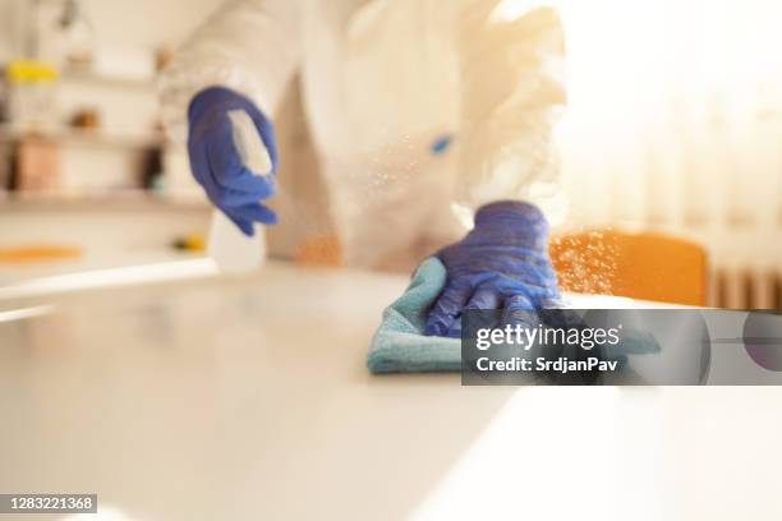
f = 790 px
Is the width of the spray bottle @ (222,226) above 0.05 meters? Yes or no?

Yes.

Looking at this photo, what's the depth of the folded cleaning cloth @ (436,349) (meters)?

0.666 meters, roughly.

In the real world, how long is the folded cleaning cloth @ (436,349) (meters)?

I make the folded cleaning cloth @ (436,349) about 0.237 meters.

